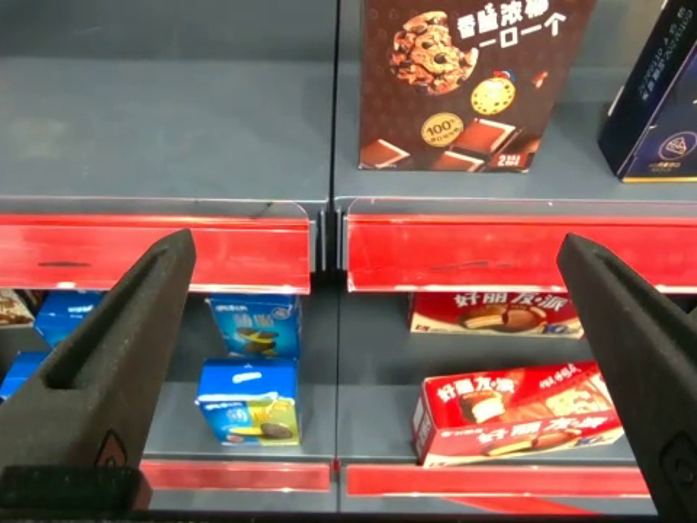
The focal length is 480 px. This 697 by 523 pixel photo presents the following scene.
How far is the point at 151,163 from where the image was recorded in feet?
0.83

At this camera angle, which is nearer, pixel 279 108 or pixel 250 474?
pixel 279 108

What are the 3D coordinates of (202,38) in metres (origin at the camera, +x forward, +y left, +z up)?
(0.337, 0.105, 0.160)

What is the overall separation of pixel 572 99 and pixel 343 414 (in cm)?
42.8

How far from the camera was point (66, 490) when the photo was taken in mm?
60

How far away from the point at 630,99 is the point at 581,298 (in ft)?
0.57

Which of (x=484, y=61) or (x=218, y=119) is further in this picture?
(x=218, y=119)

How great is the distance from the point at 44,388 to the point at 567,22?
21.6 cm

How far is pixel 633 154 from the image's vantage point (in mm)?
237

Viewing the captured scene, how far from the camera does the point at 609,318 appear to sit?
0.10 metres

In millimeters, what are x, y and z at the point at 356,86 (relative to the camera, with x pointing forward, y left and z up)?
(302, -5, 111)

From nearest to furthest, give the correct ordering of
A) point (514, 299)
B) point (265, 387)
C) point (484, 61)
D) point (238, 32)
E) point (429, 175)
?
point (484, 61) < point (429, 175) < point (238, 32) < point (265, 387) < point (514, 299)

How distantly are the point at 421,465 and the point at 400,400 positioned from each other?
8.0 cm

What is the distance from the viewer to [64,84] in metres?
0.30

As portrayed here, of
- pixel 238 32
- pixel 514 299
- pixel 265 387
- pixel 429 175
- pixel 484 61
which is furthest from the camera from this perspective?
pixel 514 299

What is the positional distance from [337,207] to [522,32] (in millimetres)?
111

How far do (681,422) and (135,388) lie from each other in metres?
0.10

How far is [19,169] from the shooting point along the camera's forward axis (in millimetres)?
251

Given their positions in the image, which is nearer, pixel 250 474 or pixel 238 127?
pixel 238 127

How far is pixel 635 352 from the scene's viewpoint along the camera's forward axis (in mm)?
93

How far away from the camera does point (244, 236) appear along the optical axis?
236mm

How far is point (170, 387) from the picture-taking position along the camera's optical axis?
0.58m

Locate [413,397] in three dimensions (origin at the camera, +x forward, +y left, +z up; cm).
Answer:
(58.9, -7.9, -16.8)
